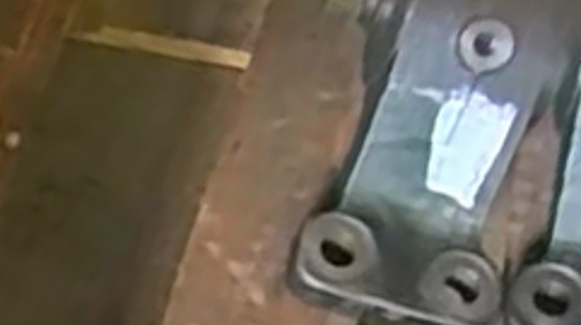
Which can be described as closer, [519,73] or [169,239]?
[519,73]

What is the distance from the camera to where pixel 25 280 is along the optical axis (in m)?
0.706

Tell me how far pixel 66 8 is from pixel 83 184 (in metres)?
0.137

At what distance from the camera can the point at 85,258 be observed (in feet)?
2.314

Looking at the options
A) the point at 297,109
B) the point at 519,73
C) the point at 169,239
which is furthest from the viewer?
the point at 169,239

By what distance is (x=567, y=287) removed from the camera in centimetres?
54.5

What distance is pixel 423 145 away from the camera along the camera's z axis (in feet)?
1.800

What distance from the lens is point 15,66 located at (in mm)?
594

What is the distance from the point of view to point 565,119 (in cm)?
55.0

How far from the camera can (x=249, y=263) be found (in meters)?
0.560

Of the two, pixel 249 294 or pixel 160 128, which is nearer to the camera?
pixel 249 294

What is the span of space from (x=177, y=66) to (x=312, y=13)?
15.0cm

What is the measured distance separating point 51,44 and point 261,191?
0.109m

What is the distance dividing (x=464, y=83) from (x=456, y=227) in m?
0.061

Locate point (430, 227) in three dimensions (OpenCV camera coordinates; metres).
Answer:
(0.055, 0.026, 0.558)

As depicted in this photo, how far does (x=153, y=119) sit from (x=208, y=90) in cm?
3.3

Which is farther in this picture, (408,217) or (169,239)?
(169,239)

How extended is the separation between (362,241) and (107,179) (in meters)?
0.210

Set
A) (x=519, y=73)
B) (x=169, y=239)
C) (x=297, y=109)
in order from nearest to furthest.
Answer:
(x=519, y=73), (x=297, y=109), (x=169, y=239)

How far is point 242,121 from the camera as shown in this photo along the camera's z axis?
60.2cm

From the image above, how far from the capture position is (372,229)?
557mm

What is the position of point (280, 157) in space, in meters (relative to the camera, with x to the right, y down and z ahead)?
(-0.004, -0.002, 0.590)

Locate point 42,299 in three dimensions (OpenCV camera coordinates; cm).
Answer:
(-12.0, 6.7, 70.1)
